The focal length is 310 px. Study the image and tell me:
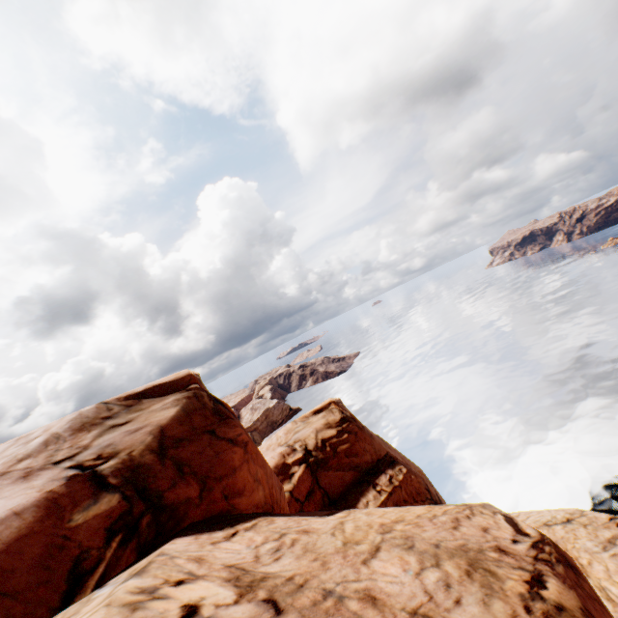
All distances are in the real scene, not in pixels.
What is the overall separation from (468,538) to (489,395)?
58590 mm

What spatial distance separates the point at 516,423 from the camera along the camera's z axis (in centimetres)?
4503

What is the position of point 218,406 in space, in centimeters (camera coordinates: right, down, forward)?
(-319, 343, 1093)

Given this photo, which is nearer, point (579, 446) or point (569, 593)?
point (569, 593)

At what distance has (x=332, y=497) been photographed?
21.1 meters

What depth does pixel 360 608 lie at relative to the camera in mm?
4320

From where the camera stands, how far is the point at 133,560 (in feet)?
18.9

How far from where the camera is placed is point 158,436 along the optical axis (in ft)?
28.0

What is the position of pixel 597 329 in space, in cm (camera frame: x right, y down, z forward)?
(5544, 399, 5944)

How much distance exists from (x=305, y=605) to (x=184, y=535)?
3.25 metres

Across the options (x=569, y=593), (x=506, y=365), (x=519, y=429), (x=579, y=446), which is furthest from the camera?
(x=506, y=365)

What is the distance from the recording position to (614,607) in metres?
9.38

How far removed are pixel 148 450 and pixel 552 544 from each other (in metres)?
9.46

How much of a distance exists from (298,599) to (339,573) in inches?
35.5

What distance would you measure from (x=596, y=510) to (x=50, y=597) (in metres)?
41.0

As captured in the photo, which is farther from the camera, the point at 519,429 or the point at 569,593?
the point at 519,429

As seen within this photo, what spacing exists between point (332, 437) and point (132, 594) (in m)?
21.9

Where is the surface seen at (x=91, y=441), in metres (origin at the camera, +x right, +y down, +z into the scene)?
(-5.77, 3.52, 8.19)

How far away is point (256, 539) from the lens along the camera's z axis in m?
6.21

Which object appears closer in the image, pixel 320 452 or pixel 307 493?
pixel 307 493

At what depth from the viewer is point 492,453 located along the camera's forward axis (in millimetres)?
41594

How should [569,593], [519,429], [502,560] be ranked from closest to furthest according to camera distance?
[569,593] → [502,560] → [519,429]

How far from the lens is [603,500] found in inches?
1137
